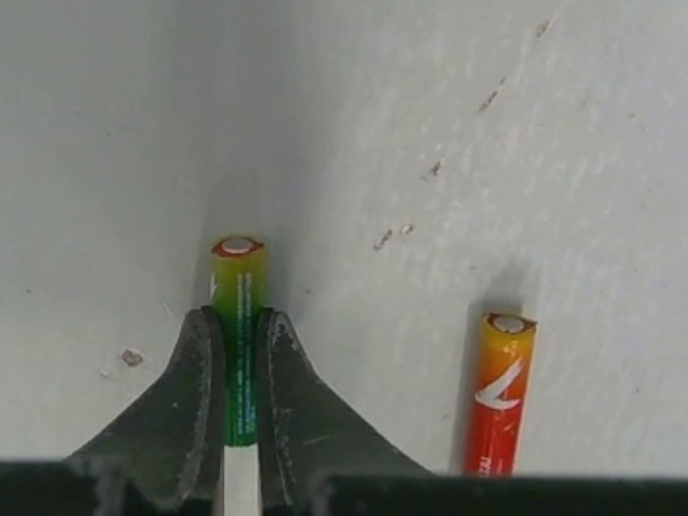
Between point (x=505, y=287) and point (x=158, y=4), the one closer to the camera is point (x=158, y=4).
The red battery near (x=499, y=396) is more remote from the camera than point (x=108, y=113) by twenty-one millimetres.
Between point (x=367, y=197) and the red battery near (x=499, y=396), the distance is forty-seven millimetres.
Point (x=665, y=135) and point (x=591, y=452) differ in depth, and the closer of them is point (x=665, y=135).
